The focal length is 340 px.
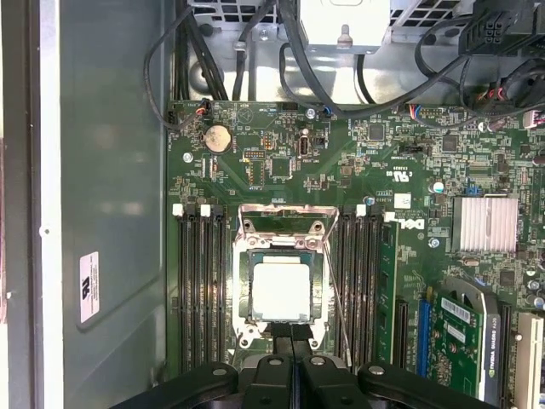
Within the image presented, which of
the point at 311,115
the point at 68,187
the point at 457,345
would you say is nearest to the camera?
the point at 68,187

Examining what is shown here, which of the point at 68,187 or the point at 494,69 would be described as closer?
the point at 68,187

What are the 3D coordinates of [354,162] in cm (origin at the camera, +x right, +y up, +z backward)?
(6.6, 3.7, -26.8)

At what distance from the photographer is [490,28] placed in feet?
0.612

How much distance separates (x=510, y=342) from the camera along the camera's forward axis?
0.275m

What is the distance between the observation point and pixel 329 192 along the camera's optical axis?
27.0cm

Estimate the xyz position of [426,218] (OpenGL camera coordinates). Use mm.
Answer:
(124, -8, -271)

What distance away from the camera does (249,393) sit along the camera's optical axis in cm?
9.3

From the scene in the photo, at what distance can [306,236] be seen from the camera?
0.266 metres

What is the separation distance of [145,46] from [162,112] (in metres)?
0.049

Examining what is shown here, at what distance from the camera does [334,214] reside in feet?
0.884

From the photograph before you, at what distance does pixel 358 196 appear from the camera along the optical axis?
270 mm

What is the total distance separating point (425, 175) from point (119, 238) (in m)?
0.228

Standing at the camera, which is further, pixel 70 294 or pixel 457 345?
pixel 457 345

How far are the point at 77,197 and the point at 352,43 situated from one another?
0.520 feet

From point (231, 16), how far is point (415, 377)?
0.874 feet

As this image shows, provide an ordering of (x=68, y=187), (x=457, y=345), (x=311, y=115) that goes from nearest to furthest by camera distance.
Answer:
(x=68, y=187) < (x=457, y=345) < (x=311, y=115)

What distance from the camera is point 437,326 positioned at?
0.250 metres

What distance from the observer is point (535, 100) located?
0.262 m

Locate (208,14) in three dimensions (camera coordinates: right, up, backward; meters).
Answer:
(-0.049, 0.149, -0.257)

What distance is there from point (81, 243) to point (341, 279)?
19.0 cm

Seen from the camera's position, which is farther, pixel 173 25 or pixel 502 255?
pixel 502 255

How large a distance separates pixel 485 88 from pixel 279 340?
0.263 m
